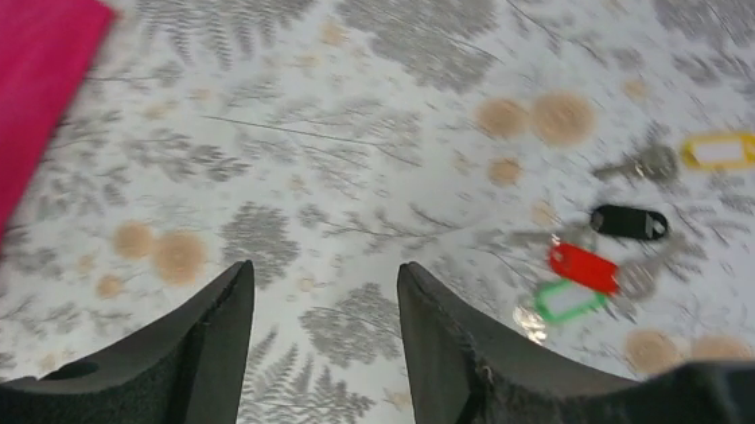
If the gripper shifted slightly left, as seen from its camera, would its distance to the yellow key at (x=711, y=150) become smaller or larger? -> Larger.
If the yellow key at (x=711, y=150) and the red key at (x=576, y=264) swapped places, would the yellow key at (x=711, y=150) end up farther left in the picture? -> Yes.
Seen through the front of a slide of this image, which side holds the red key at (x=576, y=264), right or left? -> Right.
